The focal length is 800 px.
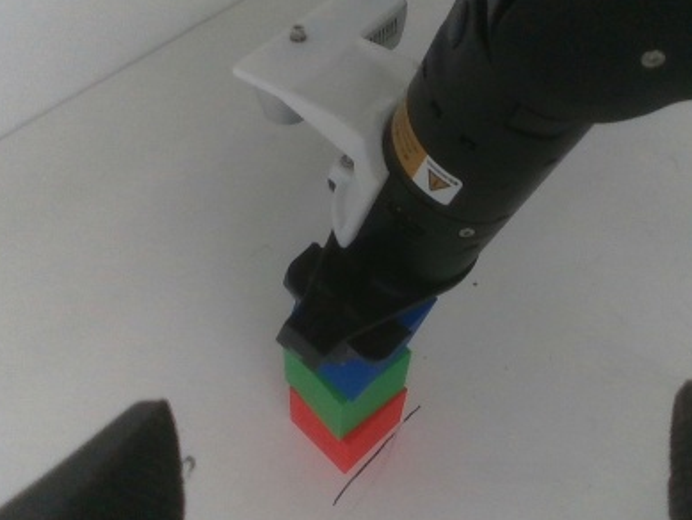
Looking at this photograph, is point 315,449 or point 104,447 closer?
point 104,447

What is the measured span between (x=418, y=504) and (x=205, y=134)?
0.35 meters

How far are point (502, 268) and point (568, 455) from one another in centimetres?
14.8

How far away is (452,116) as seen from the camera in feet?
0.80

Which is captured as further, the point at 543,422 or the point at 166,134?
the point at 166,134

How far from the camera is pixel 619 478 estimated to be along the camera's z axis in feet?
1.65

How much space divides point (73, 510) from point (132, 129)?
61.7cm

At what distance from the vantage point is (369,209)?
300 mm

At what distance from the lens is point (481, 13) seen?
0.728 feet

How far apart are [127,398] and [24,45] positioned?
263 millimetres

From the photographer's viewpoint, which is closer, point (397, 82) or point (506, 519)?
point (397, 82)

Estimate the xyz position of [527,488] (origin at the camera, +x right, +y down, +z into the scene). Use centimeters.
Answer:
(11.4, 14.4, 50.1)

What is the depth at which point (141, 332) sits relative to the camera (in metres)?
0.57

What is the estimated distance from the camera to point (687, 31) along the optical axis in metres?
0.19

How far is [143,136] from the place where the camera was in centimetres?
66.9

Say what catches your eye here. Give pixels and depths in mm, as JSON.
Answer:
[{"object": "red cube", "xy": [347, 451], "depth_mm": 476}, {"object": "green cube", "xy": [349, 410], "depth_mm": 429}]

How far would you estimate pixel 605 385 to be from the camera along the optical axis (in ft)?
1.77

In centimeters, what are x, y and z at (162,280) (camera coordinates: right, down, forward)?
(-13.1, 1.5, 59.5)
